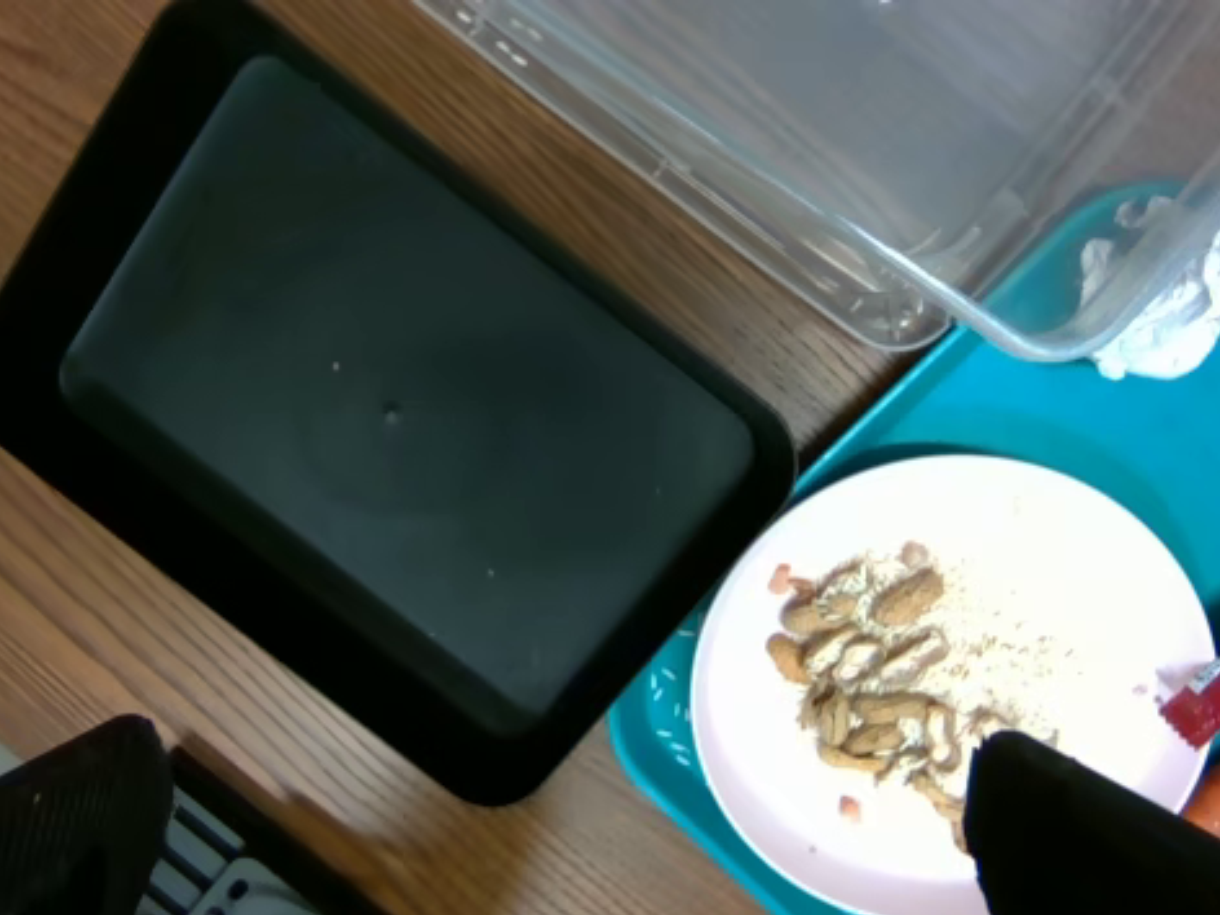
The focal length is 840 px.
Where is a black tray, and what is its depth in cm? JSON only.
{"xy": [301, 360], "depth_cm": 33.5}
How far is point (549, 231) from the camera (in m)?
0.319
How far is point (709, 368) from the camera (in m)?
0.320
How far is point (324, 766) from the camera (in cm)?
36.7
